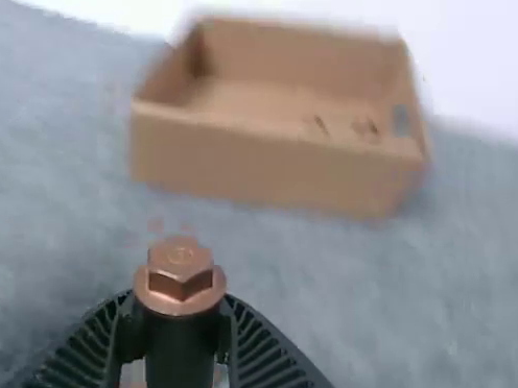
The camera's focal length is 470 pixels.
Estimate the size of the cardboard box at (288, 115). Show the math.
Actual size ≈ 19.7 cm
Edges: (134, 96), (424, 133)
Size in pixels = √((424 - 134)² + (133 - 96)²) = 292 px
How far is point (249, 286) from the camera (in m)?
0.286
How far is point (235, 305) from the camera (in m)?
0.120
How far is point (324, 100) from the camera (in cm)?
44.9
